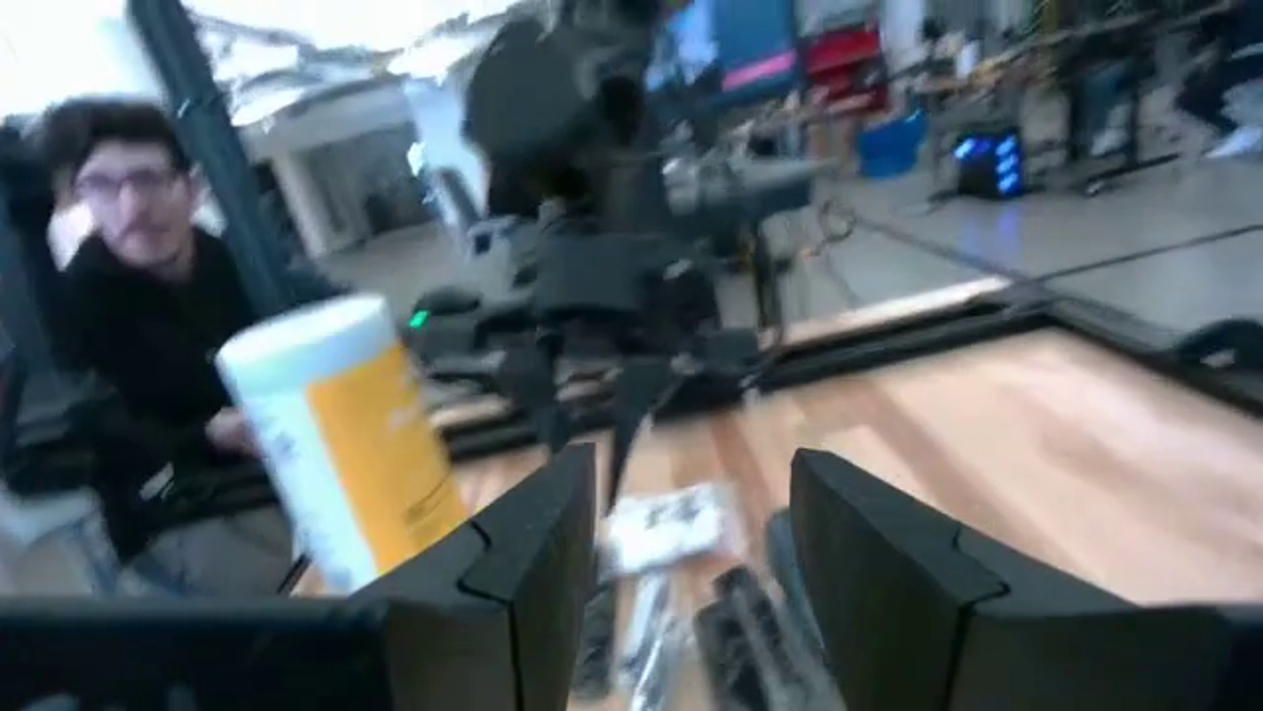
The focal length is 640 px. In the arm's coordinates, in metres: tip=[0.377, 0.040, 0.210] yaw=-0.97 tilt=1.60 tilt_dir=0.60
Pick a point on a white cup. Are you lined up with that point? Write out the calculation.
White cup: at (356, 445)
Where the gripper would land, going straight down: below the picture
Error right in the picture: about -0.210 m
Error up in the picture: about 0.265 m
Picture right, in the arm's axes = (cos(yaw), sin(yaw)) = (cos(-0.97), sin(-0.97)) = (0.565, -0.825)
Picture up, in the arm's axes = (-sin(yaw), cos(yaw)) = (0.825, 0.565)
Move = error right * picture right + error up * picture up = -0.210 * (0.565, -0.825) + 0.265 * (0.825, 0.565) = (0.100, 0.323) m
New position = tip + move = (0.377, 0.040) + (0.100, 0.323) = (0.477, 0.363) m
Distance to move = sqrt(0.100^2 + 0.323^2) = 0.338 m
Lined up (within 0.02 m)? 0.338 >= 0.02, so no
